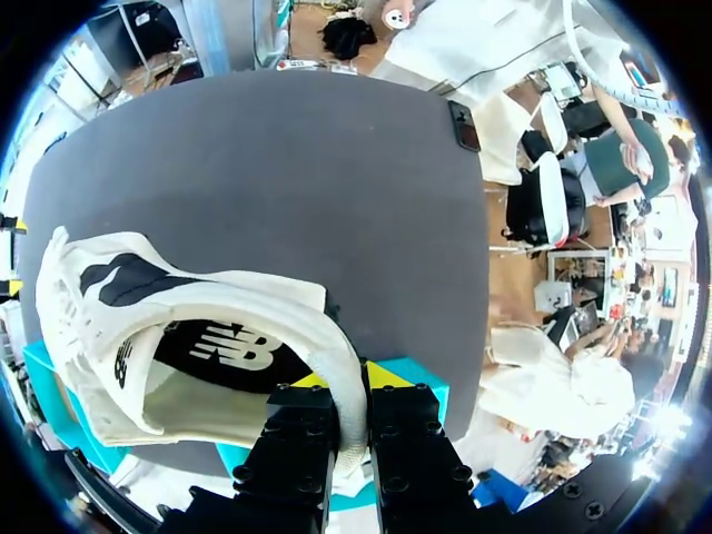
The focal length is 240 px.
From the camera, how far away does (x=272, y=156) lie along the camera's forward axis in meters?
0.38

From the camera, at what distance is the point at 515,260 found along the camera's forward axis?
5.017 feet

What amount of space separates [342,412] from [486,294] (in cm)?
54.6

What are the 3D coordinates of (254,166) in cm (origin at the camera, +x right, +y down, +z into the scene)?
(-18.2, -19.4, 37.2)

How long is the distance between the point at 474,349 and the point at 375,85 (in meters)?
0.69

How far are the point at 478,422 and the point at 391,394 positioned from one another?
7.217 ft

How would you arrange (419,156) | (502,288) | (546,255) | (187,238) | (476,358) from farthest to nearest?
(546,255)
(502,288)
(476,358)
(419,156)
(187,238)

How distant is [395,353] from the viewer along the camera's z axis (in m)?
0.45

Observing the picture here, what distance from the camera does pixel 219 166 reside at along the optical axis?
0.35 metres

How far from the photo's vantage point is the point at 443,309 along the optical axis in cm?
47.8

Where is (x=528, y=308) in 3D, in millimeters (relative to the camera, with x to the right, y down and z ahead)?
(1501, 310, 1594)

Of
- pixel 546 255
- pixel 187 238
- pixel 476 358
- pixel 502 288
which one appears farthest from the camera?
pixel 546 255

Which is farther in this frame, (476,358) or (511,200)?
(511,200)

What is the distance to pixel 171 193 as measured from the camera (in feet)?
1.08

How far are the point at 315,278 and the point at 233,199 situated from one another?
207mm

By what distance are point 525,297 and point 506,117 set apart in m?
1.41

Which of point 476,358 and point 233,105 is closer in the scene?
point 233,105

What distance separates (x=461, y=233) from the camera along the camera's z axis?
0.49 metres

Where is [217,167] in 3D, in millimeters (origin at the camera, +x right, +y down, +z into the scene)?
(-253, -195, 353)

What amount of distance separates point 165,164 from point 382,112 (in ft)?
1.55

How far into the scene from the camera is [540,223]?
0.81 metres

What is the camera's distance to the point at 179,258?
340 mm

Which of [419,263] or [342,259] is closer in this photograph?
[342,259]
